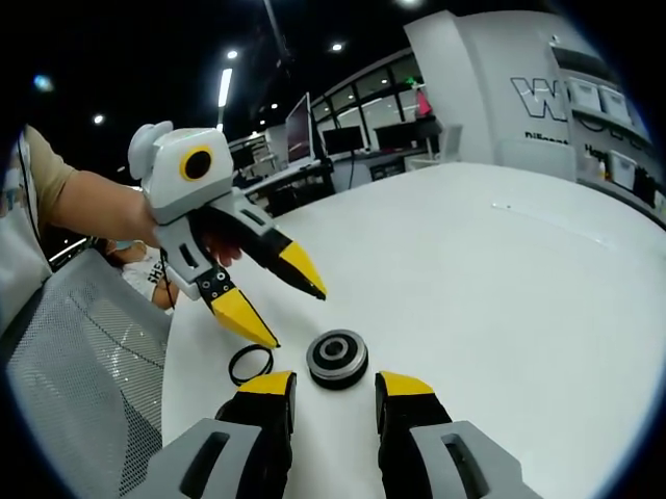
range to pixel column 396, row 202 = 47cm
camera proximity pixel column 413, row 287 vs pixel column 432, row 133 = pixel column 413, row 287
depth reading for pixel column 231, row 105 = 271cm
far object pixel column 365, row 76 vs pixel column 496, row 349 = pixel column 365, row 76
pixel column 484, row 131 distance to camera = 135cm
